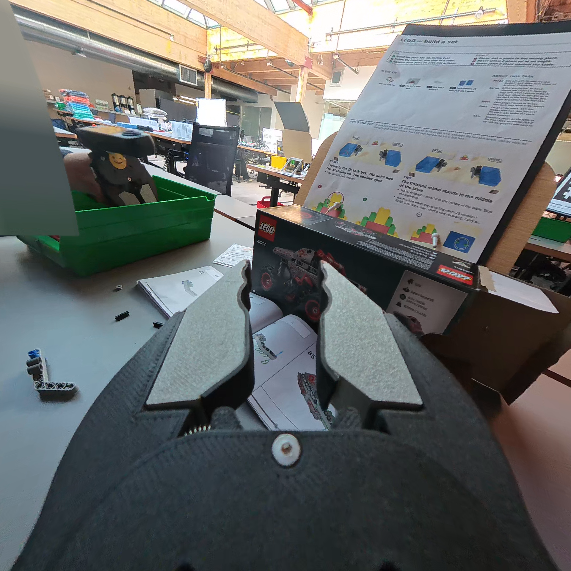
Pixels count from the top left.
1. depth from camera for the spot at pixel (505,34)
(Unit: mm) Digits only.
379
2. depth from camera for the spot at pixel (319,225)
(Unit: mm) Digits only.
308
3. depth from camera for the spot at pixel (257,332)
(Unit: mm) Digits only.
300
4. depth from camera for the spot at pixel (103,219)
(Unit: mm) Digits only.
348
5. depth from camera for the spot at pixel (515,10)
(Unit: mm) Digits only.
3147
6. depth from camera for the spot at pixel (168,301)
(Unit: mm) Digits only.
340
